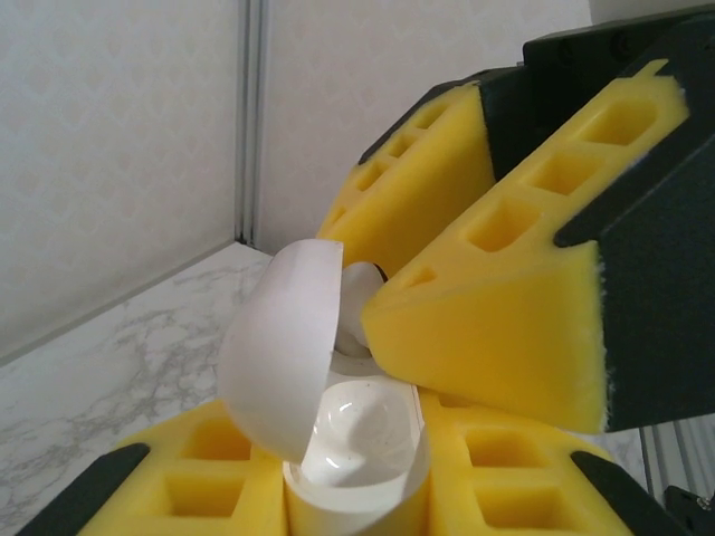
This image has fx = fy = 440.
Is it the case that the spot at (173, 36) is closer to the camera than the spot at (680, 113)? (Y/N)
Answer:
N.
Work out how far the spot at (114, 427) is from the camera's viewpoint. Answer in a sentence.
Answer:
It's about 17.7 inches away.
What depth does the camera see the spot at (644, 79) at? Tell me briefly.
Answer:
Roughly 2.7 inches.
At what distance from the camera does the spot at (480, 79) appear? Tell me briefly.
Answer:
4.4 inches, roughly.
